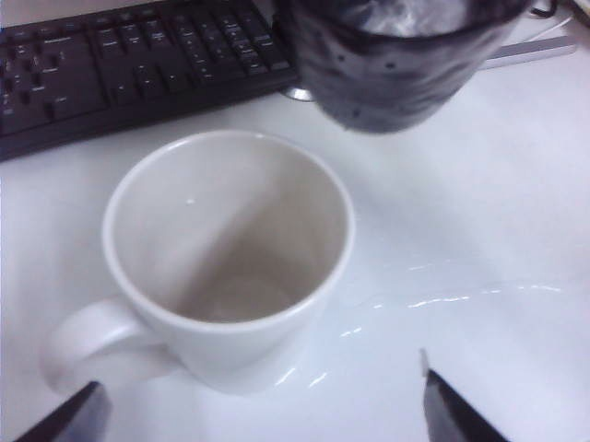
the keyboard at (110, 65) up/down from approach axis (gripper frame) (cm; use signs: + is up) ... 2.7
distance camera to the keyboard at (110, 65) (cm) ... 32.8
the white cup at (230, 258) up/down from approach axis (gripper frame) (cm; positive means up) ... -5.0
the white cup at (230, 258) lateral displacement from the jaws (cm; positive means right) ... -3.2
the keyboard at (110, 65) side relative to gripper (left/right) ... left
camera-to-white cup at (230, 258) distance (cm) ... 23.1
